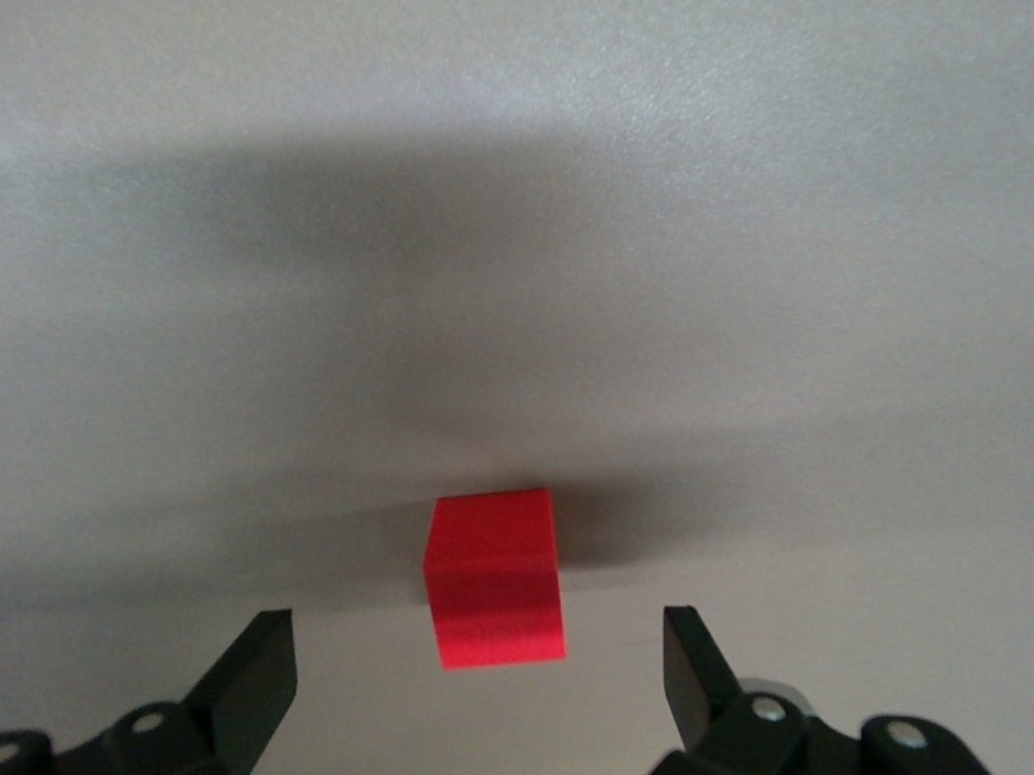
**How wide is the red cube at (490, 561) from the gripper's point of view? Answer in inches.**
1.4 inches

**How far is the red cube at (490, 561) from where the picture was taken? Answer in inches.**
6.5 inches

